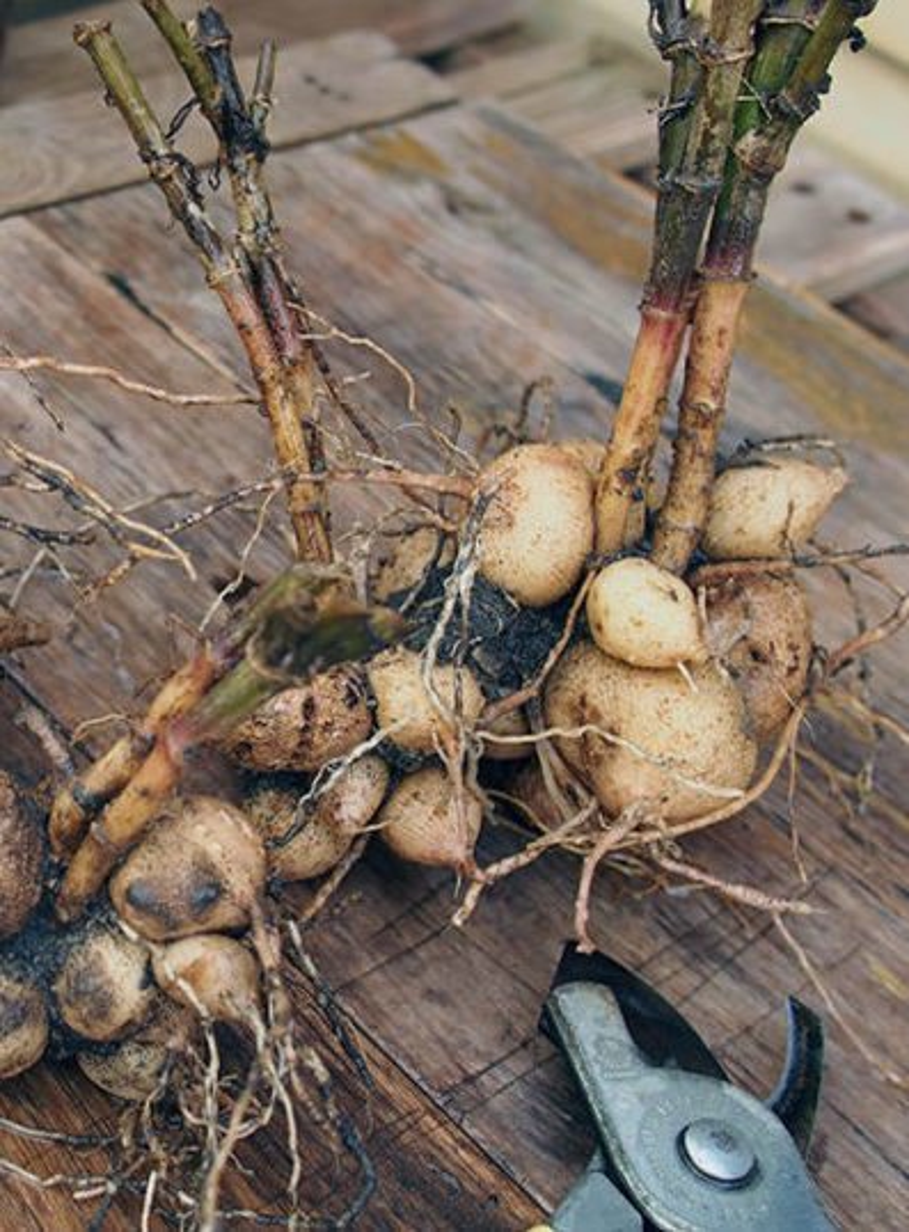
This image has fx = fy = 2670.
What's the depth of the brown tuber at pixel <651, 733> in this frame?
689 millimetres
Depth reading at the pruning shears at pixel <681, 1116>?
648 millimetres
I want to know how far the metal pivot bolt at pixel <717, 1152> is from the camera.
636 millimetres
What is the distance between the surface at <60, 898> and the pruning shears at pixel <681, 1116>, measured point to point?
159 millimetres
